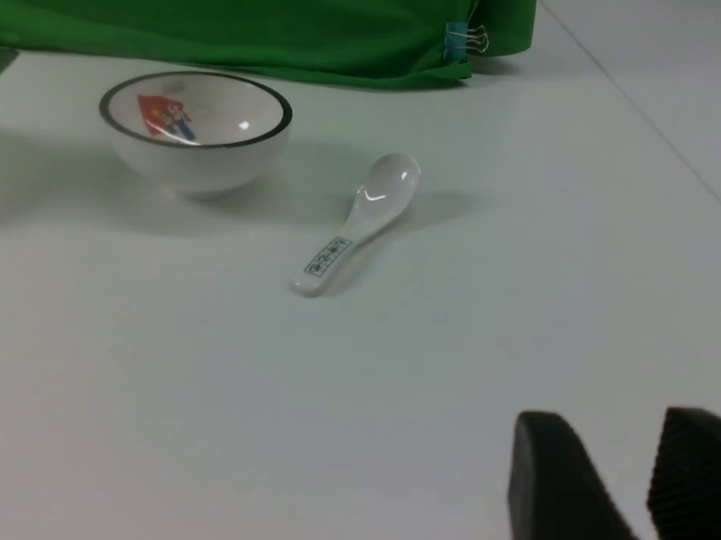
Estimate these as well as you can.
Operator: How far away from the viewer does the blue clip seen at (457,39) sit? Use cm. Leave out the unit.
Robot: 61.9
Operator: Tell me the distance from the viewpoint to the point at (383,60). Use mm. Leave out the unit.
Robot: 619
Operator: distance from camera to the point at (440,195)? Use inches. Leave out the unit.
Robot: 18.4
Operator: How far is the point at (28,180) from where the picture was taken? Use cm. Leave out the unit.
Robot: 43.0
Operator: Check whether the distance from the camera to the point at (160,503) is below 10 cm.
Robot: no
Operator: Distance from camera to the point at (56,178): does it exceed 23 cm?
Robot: yes
